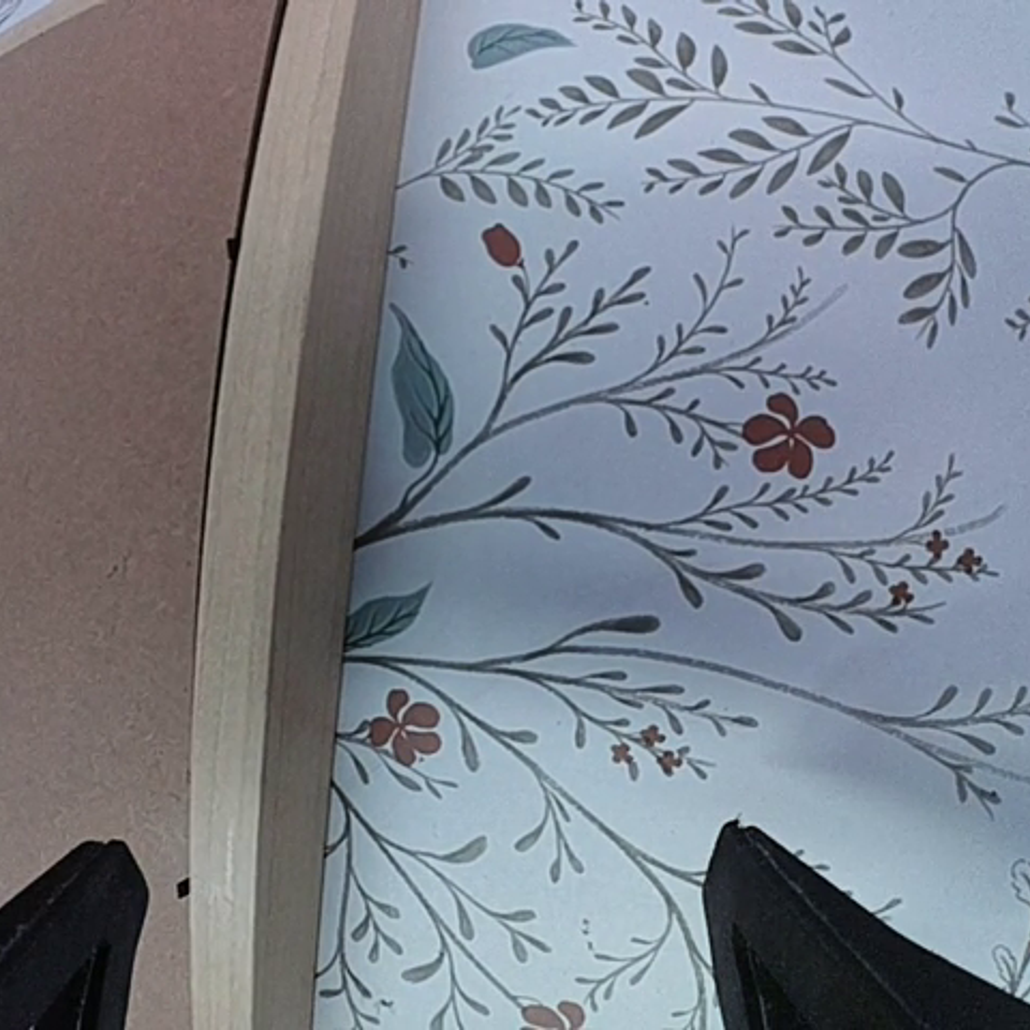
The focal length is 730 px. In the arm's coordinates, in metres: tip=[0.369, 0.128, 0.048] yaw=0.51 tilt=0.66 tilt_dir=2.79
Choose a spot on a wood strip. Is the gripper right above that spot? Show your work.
Wood strip: at (316, 224)
Spot straight below the gripper: (518, 793)
Error right in the picture ~ -0.023 m
Error up in the picture ~ 0.104 m
Picture right, in the arm's axes = (cos(yaw), sin(yaw)) = (cos(0.51), sin(0.51)) = (0.873, 0.488)
Picture up, in the arm's axes = (-sin(yaw), cos(yaw)) = (-0.488, 0.873)
Move = error right * picture right + error up * picture up = -0.023 * (0.873, 0.488) + 0.104 * (-0.488, 0.873) = (-0.071, 0.080) m
Target = tip + move = (0.369, 0.128) + (-0.071, 0.080) = (0.298, 0.208) m
Distance to move = sqrt((-0.071)**2 + 0.080**2) = 0.107 m
Lined up (within 0.02 m)? 0.107 >= 0.02, so no
